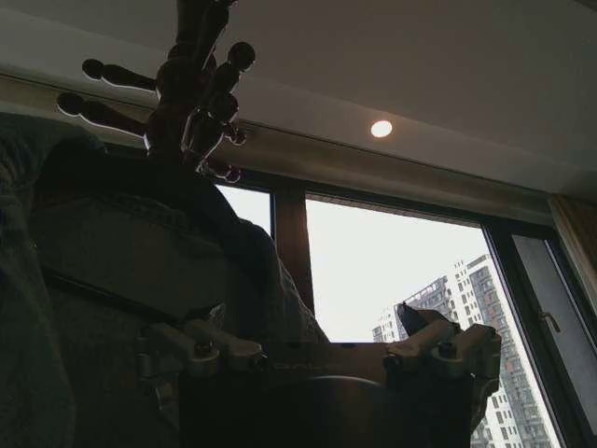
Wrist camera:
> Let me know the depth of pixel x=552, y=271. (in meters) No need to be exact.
2.0
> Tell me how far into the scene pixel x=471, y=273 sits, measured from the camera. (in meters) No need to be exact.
1.8
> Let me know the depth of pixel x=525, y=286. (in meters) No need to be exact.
1.8
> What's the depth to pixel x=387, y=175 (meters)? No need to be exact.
1.7
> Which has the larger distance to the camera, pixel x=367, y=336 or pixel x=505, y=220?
pixel x=505, y=220
